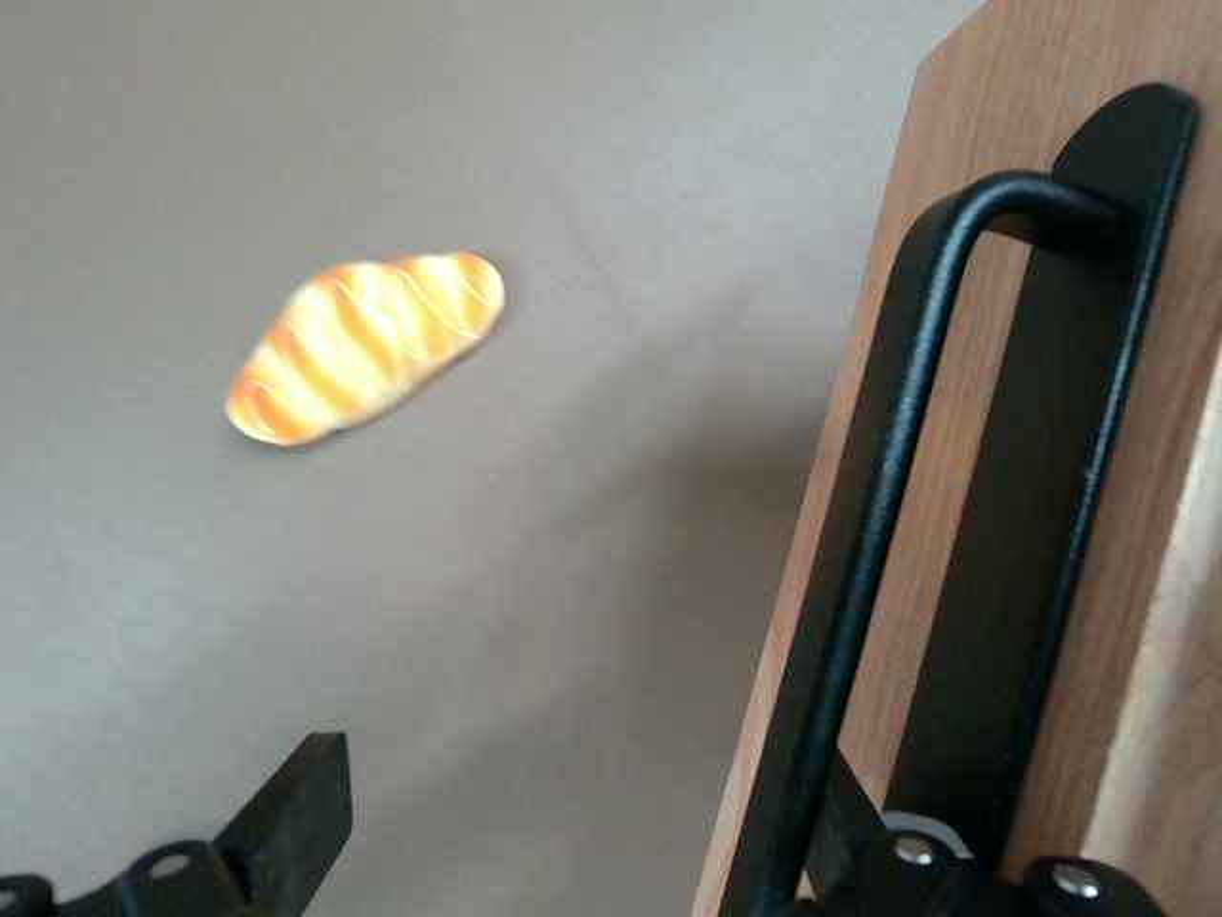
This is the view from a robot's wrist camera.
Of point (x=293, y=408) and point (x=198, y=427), point (x=198, y=427) is lower.
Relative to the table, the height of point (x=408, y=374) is 0.024 metres.
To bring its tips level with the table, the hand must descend 0.212 metres.
